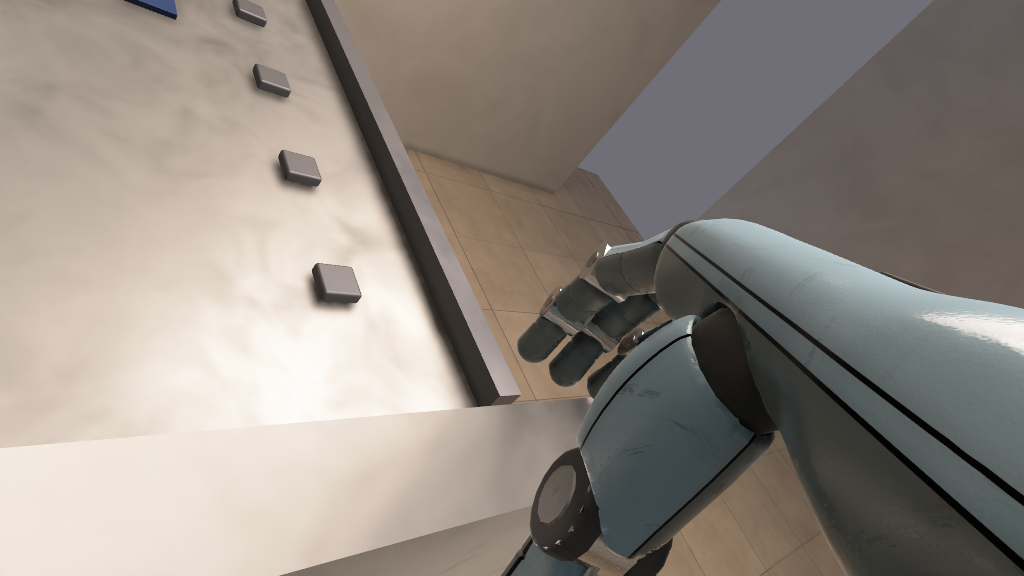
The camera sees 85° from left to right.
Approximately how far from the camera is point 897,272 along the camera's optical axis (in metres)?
3.546

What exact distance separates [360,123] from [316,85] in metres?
0.051

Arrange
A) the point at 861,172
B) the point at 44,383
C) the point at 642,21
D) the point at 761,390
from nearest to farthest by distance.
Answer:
the point at 761,390
the point at 44,383
the point at 642,21
the point at 861,172

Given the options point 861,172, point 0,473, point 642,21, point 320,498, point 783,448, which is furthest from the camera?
point 861,172

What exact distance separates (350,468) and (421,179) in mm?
2412

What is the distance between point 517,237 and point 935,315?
262.4 cm

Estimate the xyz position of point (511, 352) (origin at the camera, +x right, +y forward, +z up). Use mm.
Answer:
(-2, 2050, -237)

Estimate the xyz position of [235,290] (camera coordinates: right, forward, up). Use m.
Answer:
(-0.142, 0.286, -0.001)

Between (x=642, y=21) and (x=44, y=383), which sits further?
(x=642, y=21)

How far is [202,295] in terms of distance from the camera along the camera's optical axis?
0.894 ft

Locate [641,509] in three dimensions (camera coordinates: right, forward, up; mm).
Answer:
(25, 107, -42)

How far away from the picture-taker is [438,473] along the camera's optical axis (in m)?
0.181

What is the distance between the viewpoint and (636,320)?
0.230 meters

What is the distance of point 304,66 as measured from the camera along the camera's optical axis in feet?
1.587

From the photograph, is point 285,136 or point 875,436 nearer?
point 875,436

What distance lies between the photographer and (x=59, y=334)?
0.221 metres

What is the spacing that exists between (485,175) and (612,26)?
36.65 inches

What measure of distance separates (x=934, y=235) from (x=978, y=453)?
4.246 m

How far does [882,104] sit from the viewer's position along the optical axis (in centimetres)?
368.5

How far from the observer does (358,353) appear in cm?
30.8

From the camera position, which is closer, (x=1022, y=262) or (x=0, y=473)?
(x=0, y=473)

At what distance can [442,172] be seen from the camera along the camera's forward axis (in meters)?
2.653

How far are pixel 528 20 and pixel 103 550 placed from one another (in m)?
2.503
